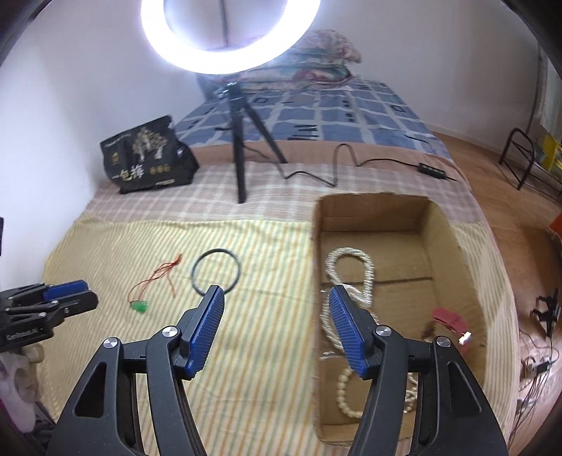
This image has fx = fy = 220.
Find the depth of pixel (440, 137). Reply in plain English.
=> Its depth is about 1142 millimeters.
Camera-to-open cardboard box at (456, 252) range? Reply in plain English.
=> Looks like 185 millimeters.
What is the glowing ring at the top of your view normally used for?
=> Lighting photos or videos
Estimate the distance from the camera to the black tripod at (239, 147). Reply in plain English.
=> 330 millimeters, roughly.
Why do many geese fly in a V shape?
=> Flying in a V helps each goose save energy by using the lift from the bird ahead.
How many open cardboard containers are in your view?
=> Just one
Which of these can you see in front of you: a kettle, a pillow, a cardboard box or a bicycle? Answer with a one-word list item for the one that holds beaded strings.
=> Box
